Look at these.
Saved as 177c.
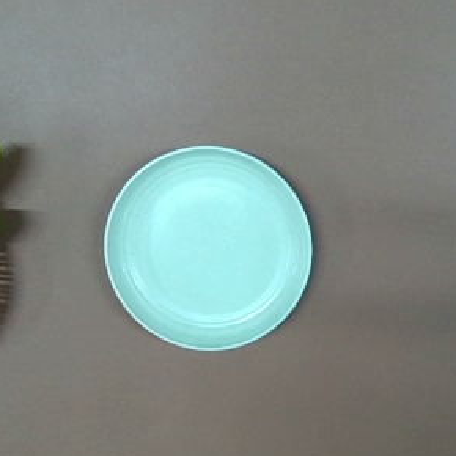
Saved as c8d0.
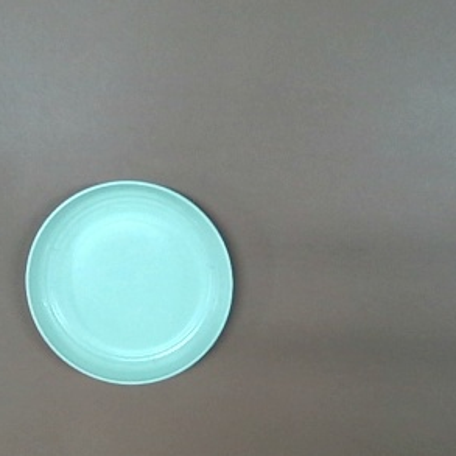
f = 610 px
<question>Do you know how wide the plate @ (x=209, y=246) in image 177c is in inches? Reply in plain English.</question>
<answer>7.8 inches</answer>
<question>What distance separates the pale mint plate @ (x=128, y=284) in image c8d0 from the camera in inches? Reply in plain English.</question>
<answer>Looks like 23.6 inches.</answer>
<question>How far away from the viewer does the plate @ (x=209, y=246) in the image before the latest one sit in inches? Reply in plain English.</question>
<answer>It's about 23.7 inches away.</answer>
